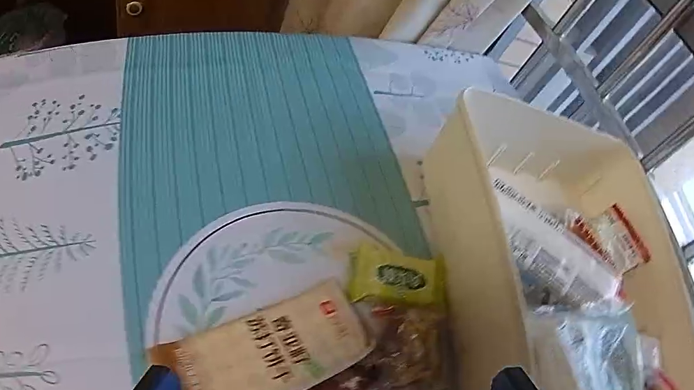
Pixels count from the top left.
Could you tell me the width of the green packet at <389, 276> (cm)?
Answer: approx. 3.6 cm
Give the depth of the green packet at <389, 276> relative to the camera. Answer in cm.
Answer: approx. 29.8 cm
